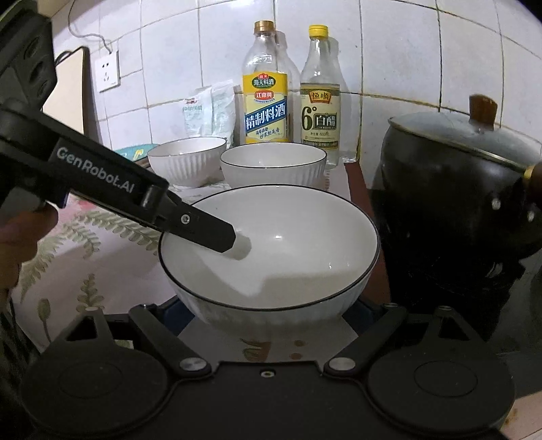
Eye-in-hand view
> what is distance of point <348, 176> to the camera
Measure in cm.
Maybe 36.9 cm.
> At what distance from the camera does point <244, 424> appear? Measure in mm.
I'd estimate 39 mm.
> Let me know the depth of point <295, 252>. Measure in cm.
I'd estimate 16.5 cm.
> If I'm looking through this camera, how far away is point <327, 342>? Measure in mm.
Approximately 137 mm.
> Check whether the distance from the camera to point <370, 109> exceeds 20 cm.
Yep
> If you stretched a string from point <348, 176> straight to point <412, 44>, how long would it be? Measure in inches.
approx 11.3 in
